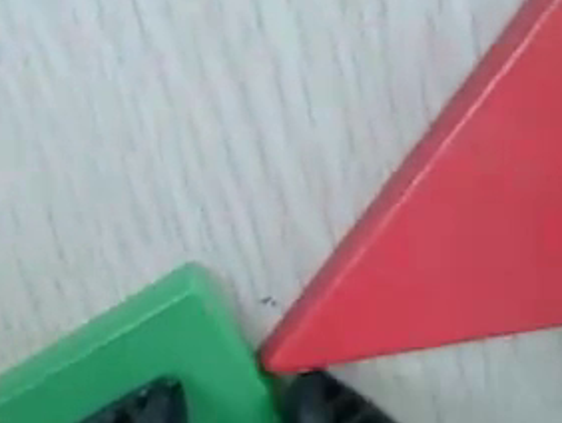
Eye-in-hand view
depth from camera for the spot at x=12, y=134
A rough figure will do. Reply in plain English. The spot at x=12, y=134 is at a depth of 12 centimetres.
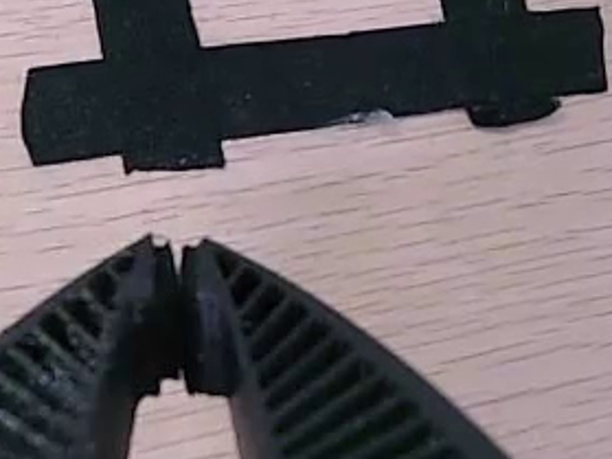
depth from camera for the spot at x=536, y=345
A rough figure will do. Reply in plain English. The spot at x=536, y=345 is at a depth of 19 centimetres.
